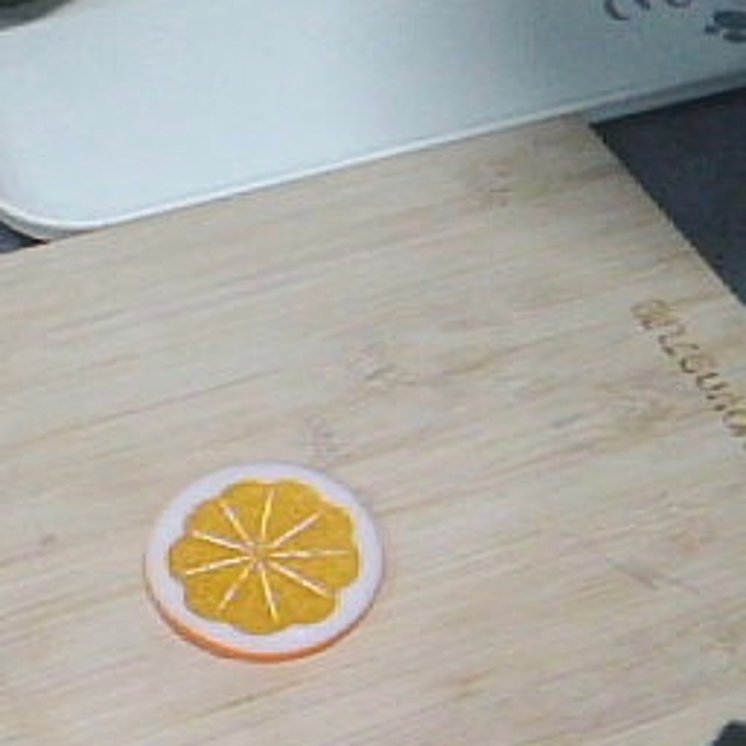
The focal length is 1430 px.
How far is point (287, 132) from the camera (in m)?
0.47
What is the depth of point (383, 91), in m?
0.48
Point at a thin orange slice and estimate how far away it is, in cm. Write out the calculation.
Pixel: (263, 566)
Endpoints: (147, 562), (380, 562)
Apparent size = 380 - 147 = 233 px
True size ≈ 5.6 cm
Distance from the camera = focal length * true size / apparent size = 1430 * 5.6 / 233 = 34.4 cm
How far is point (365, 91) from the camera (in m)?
0.48
